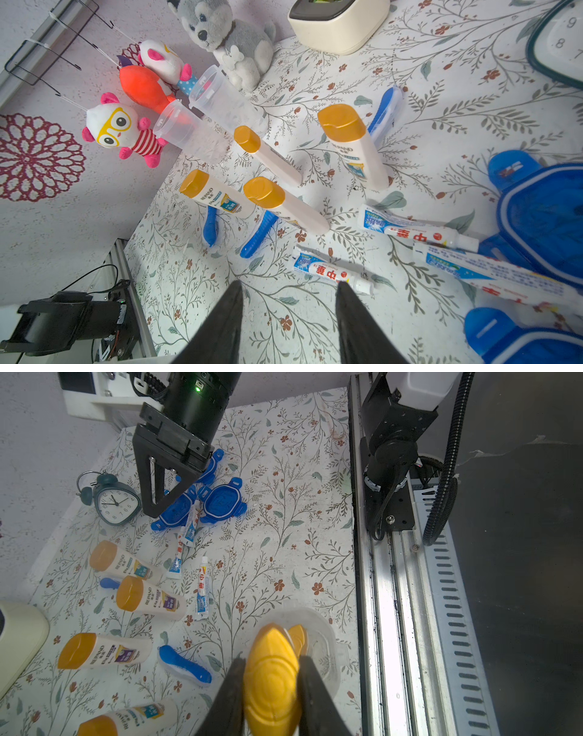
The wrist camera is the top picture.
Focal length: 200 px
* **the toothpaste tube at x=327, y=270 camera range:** 22 centimetres
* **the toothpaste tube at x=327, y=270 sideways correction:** 4 centimetres to the right
